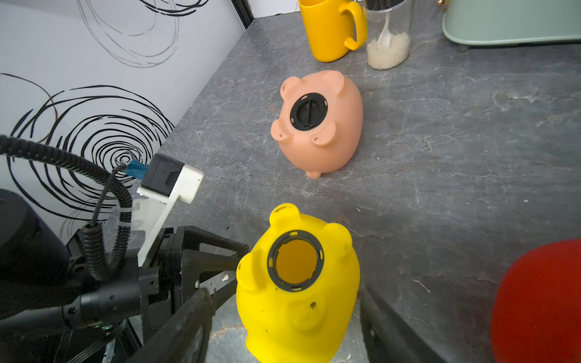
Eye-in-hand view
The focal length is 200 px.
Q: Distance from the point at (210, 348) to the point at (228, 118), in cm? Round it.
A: 37
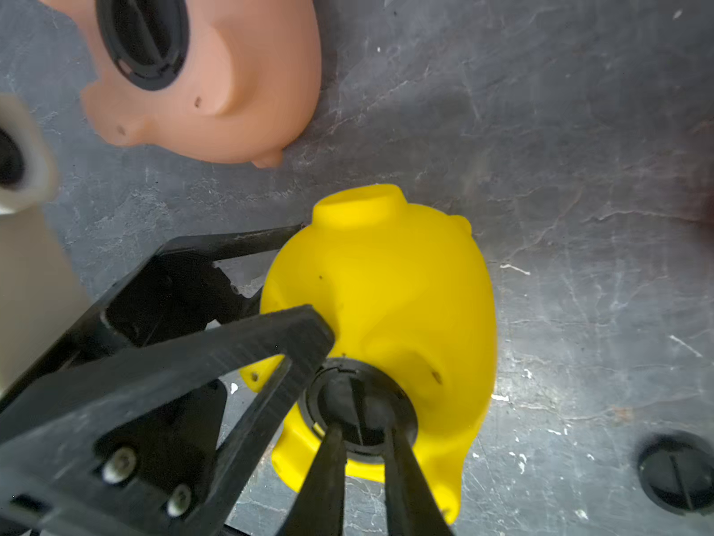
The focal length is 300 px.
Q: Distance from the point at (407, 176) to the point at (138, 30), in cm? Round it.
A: 14
